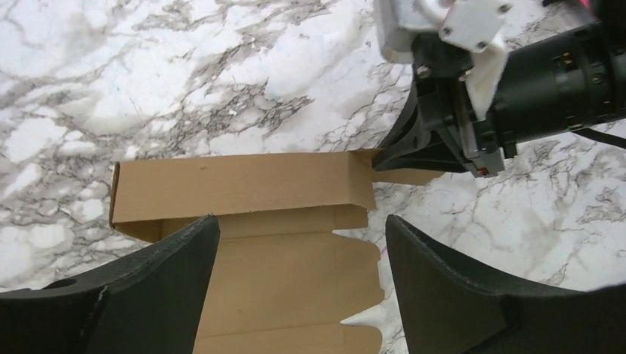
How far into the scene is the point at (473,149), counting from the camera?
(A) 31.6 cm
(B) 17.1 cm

(B)

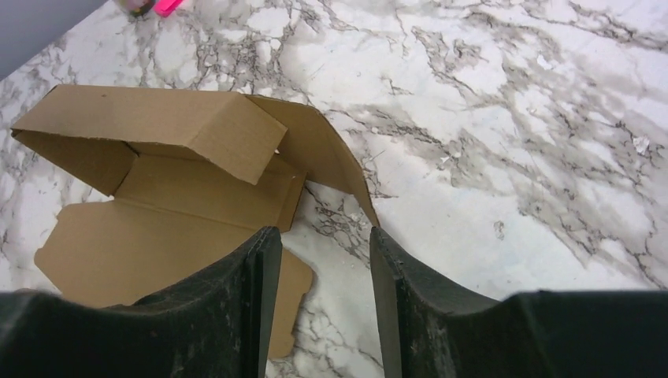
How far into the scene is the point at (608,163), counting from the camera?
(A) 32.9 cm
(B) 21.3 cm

(B)

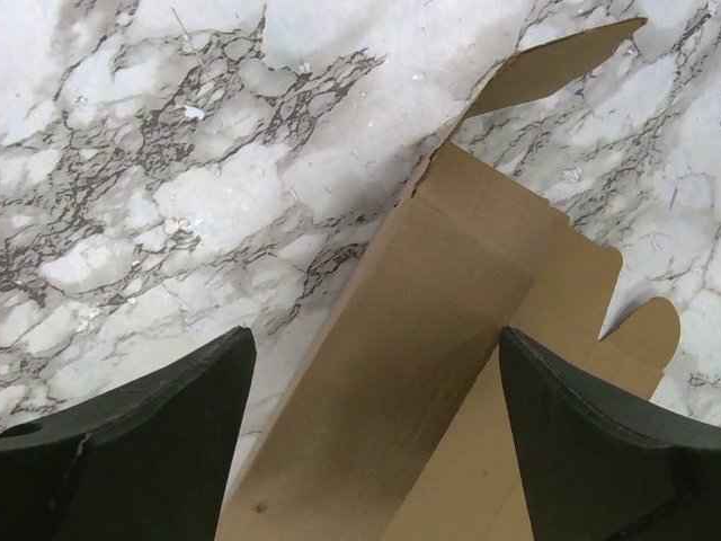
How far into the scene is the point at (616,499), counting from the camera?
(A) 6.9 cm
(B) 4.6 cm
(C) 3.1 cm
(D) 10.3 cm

(A)

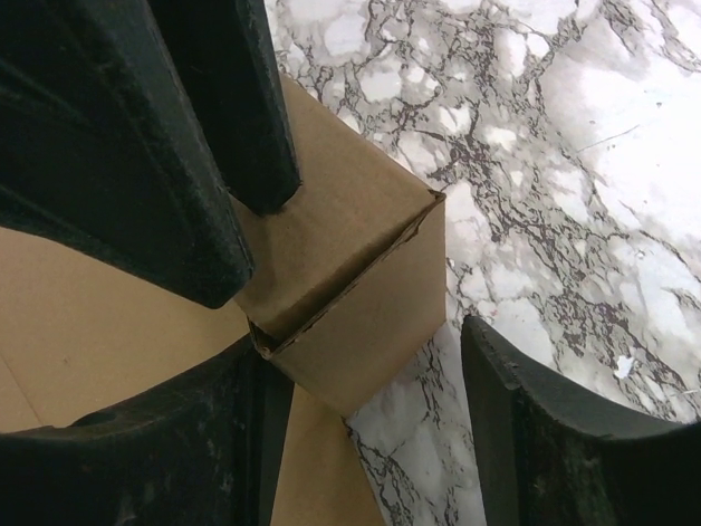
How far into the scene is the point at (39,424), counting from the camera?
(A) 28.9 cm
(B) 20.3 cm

(B)

